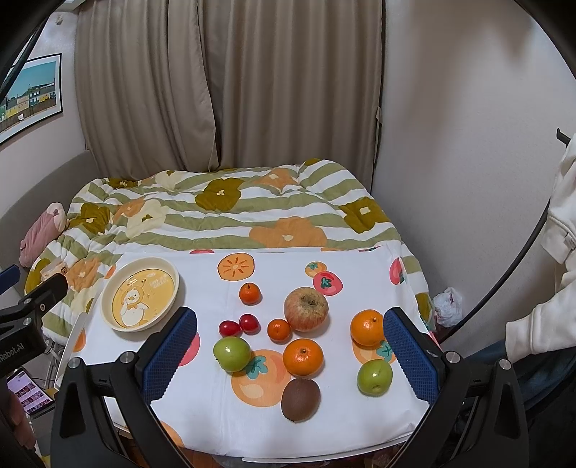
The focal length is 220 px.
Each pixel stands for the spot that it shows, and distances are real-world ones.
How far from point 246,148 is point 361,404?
1394 mm

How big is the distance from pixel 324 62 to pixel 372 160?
2.387 ft

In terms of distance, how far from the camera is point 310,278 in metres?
0.442

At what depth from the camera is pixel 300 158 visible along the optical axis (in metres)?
1.383

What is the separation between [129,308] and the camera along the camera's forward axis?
35.5 cm

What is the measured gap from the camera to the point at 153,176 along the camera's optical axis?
127.1cm

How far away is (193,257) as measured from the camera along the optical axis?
485 millimetres

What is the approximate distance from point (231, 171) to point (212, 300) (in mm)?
1079

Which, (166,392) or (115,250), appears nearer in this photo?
(166,392)

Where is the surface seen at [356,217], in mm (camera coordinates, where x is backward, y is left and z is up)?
(-917, -296, 121)

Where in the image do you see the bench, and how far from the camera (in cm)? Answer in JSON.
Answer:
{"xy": [202, 418], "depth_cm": 22.5}

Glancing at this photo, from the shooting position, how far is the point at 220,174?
3.829ft

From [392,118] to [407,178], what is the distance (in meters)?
0.395

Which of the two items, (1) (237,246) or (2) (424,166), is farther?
(2) (424,166)

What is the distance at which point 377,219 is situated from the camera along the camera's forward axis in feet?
2.758

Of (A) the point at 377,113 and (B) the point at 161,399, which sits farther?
(A) the point at 377,113

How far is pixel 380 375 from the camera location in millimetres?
242

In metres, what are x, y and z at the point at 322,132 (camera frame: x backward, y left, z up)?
(-1.264, -0.214, 0.724)
